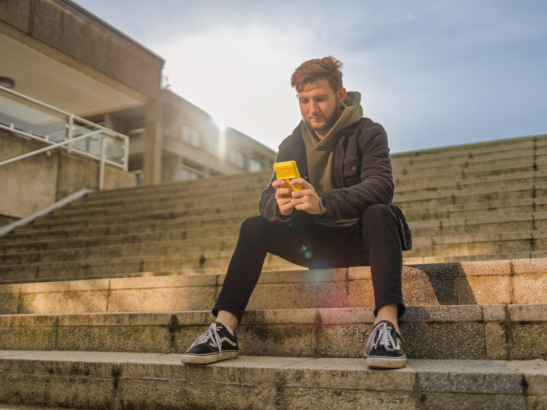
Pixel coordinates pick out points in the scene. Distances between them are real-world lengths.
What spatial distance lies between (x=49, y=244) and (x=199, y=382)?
5.00m

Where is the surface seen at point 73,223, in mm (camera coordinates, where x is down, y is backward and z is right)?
(296, -6691, -3154)

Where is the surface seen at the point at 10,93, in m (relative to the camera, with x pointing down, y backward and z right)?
(-2.04, -7.75, -4.80)

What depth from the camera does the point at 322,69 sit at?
84.1 inches

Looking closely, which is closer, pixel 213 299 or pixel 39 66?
pixel 213 299

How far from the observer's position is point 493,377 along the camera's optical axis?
4.34 feet

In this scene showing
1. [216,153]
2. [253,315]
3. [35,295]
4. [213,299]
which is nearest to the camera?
[253,315]

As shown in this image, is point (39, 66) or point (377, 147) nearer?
point (377, 147)

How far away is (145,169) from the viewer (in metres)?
14.6

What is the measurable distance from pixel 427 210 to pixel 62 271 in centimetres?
419

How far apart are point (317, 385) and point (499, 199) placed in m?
3.97

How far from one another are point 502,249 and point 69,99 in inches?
523

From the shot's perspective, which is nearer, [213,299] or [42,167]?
[213,299]

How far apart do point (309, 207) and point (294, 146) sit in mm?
593

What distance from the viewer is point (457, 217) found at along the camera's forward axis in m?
4.41

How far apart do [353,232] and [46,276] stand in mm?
4316

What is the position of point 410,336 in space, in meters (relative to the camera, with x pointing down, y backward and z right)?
(0.53, -1.70, 0.55)

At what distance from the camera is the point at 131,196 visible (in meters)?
7.88

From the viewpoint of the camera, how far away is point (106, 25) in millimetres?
12188

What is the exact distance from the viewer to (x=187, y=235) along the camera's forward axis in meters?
5.40

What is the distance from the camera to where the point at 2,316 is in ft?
8.68

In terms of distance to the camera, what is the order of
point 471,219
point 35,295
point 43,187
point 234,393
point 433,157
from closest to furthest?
1. point 234,393
2. point 35,295
3. point 471,219
4. point 433,157
5. point 43,187

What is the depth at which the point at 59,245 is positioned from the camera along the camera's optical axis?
225 inches
